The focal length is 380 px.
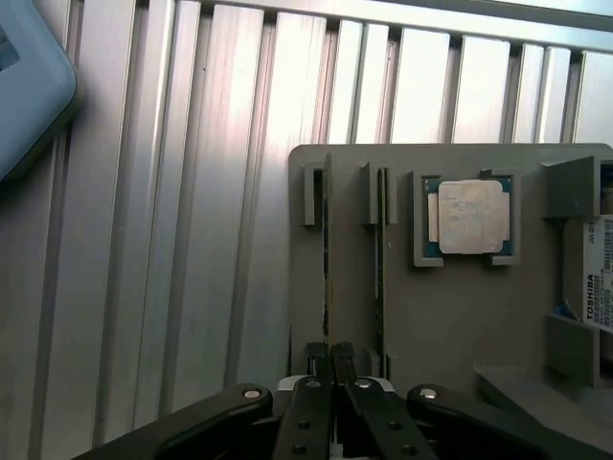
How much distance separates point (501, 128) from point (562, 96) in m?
0.05

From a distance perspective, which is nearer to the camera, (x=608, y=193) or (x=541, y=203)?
(x=608, y=193)

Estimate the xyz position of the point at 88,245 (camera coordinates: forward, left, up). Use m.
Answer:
(0.234, 0.136, -0.007)

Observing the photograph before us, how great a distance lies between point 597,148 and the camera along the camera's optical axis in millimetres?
238

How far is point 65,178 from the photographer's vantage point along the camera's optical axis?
23.5 centimetres

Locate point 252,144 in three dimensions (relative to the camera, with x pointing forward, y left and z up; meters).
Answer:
(0.238, 0.033, 0.057)

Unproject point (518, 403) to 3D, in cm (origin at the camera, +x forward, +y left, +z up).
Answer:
(19.5, -11.2, -8.8)

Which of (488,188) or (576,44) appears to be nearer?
(488,188)

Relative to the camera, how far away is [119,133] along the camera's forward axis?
23.4 cm

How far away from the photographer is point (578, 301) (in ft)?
0.71

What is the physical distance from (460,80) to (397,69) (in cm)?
4.1

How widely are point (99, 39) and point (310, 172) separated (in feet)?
0.52

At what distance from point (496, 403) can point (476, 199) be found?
12.1 cm

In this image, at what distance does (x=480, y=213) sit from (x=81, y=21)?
0.27 m

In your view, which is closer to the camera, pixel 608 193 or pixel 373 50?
pixel 608 193

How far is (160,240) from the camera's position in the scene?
23.6 centimetres

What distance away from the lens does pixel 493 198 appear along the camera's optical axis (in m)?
0.22

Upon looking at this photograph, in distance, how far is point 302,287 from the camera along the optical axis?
232 millimetres

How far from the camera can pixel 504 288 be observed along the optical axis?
235 mm

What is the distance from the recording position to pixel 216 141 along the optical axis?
0.776 feet

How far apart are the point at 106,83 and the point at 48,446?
0.23 meters
